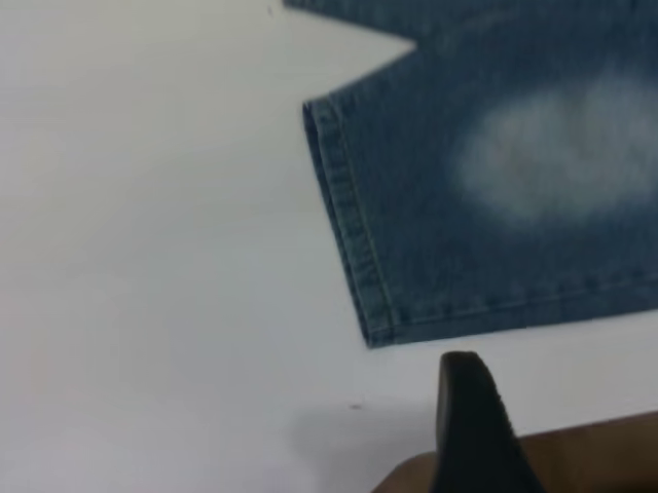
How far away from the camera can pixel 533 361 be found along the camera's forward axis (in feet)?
1.264

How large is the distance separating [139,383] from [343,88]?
235 millimetres

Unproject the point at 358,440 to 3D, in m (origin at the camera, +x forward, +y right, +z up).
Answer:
(0.379, 0.013, -0.112)

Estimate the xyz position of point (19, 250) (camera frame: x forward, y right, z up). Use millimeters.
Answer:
(427, -213, 2)

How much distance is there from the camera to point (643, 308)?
15.14 inches

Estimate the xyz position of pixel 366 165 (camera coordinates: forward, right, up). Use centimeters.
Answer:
(41.6, 2.0, 5.8)

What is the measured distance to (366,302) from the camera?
397 millimetres

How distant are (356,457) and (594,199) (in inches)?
8.58

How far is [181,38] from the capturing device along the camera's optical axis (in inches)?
17.99

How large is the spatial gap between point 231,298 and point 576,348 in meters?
0.217

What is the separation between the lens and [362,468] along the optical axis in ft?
1.226

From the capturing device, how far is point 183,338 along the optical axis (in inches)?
15.89

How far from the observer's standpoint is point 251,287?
0.411 metres

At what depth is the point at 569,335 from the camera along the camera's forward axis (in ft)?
1.274

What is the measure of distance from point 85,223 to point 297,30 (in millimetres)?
199

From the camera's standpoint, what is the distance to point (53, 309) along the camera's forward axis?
1.359ft

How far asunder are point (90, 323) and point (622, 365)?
1.089ft

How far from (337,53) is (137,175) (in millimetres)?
162
